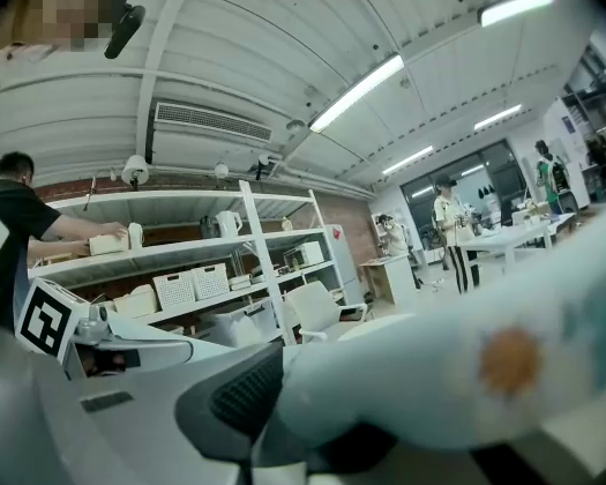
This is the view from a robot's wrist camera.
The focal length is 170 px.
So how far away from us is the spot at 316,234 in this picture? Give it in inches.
Roughly 90.5 inches.
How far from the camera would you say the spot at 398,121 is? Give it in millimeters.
Depth: 2567 millimeters.
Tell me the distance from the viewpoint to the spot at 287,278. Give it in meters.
1.590 meters, roughly.
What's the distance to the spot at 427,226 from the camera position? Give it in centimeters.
The spot at 427,226 sits about 452.7 centimeters away.
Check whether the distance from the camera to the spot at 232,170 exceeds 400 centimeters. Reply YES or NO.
NO
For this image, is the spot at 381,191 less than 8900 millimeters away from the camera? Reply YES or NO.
YES
